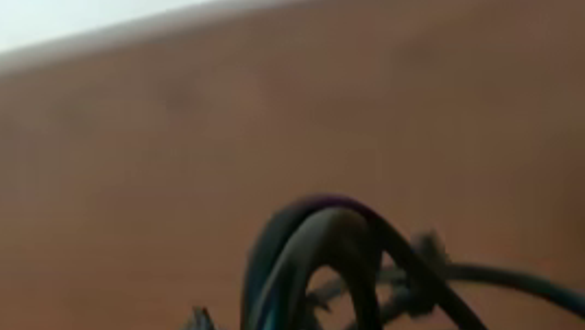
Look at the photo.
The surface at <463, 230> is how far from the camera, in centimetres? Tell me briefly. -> Relative to the camera, the surface at <463, 230> sits at a depth of 38.4 cm.
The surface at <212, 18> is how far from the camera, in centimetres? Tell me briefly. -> Relative to the camera, the surface at <212, 18> sits at a depth of 61.8 cm.
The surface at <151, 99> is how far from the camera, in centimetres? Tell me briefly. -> Relative to the camera, the surface at <151, 99> sits at a depth of 57.7 cm.
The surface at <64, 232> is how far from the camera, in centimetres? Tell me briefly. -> Relative to the camera, the surface at <64, 232> sits at a depth of 51.5 cm.
